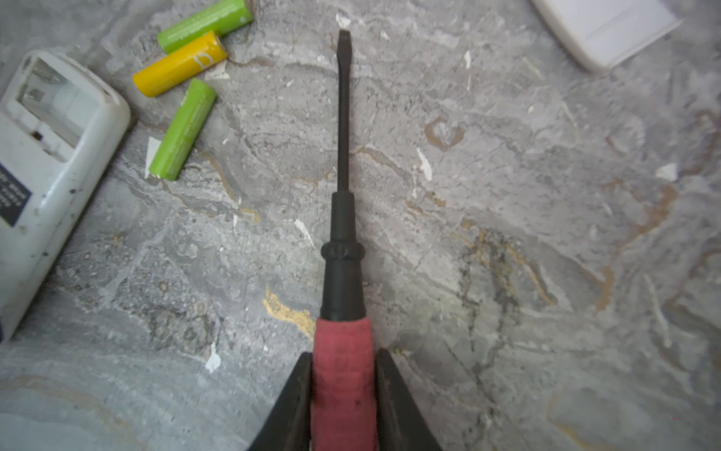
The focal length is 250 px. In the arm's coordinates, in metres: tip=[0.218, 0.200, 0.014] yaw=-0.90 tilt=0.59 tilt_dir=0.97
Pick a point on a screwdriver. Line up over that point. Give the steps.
Screwdriver: at (343, 390)
Spot straight below the gripper: (339, 364)
Gap right in the image: about 0.005 m
Gap up in the image: about 0.001 m
Image right, in the arm's axes = (cos(yaw), sin(yaw)) = (cos(-0.90), sin(-0.90)) = (0.622, -0.783)
Image up, in the arm's axes = (-sin(yaw), cos(yaw)) = (0.783, 0.622)
Move = gap right * image right + gap up * image up = 0.005 * (0.622, -0.783) + 0.001 * (0.783, 0.622) = (0.004, -0.003) m
Target = tip + move = (0.218, 0.200) + (0.004, -0.003) = (0.222, 0.197) m
Distance to move = sqrt(0.004^2 + (-0.003)^2) = 0.005 m
Lined up before the move (within 0.02 m)? 0.005 < 0.02, so yes
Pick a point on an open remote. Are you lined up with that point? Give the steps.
Open remote: at (51, 156)
Spot straight below the gripper: (339, 364)
Gap right in the image: about -0.124 m
Gap up in the image: about 0.078 m
Image right, in the arm's axes = (cos(yaw), sin(yaw)) = (cos(-0.90), sin(-0.90)) = (0.622, -0.783)
Image up, in the arm's axes = (-sin(yaw), cos(yaw)) = (0.783, 0.622)
Move = gap right * image right + gap up * image up = -0.124 * (0.622, -0.783) + 0.078 * (0.783, 0.622) = (-0.016, 0.146) m
Target = tip + move = (0.218, 0.200) + (-0.016, 0.146) = (0.202, 0.346) m
Distance to move = sqrt((-0.016)^2 + 0.146^2) = 0.147 m
Lined up (within 0.02 m)? 0.147 >= 0.02, so no
